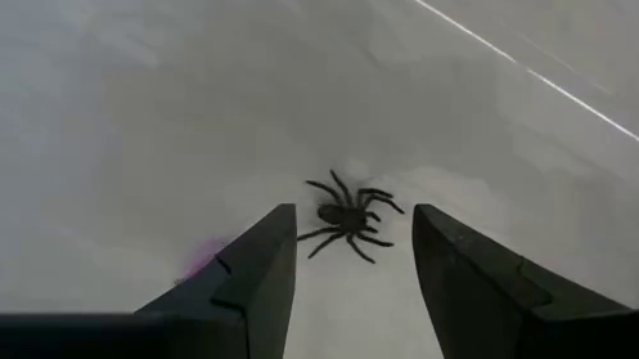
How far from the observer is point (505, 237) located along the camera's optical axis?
14.2 cm

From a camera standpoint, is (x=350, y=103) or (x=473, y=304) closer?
(x=473, y=304)

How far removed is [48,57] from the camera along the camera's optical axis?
118 millimetres

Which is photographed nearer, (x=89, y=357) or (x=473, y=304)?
(x=89, y=357)

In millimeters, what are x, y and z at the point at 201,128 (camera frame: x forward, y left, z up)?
(126, 36, 16)

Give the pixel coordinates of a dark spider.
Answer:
(347, 218)

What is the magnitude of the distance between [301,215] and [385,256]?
0.032 meters

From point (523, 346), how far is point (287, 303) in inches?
1.88

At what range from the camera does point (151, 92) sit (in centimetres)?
12.2

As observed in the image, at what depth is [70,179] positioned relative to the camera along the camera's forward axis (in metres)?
0.131

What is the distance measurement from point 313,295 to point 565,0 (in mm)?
121

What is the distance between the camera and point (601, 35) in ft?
0.388

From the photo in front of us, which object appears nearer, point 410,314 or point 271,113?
point 271,113

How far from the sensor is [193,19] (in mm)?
115

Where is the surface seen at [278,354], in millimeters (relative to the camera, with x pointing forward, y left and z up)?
(85, 8, -35)

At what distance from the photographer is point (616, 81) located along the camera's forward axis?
0.405 ft

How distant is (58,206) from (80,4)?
63mm

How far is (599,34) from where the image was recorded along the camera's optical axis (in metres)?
0.118
